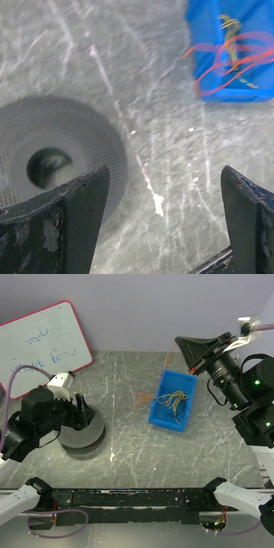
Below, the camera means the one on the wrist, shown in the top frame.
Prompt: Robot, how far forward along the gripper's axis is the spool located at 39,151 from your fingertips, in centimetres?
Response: 10.5

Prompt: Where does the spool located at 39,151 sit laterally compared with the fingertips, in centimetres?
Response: 17.1 to the left

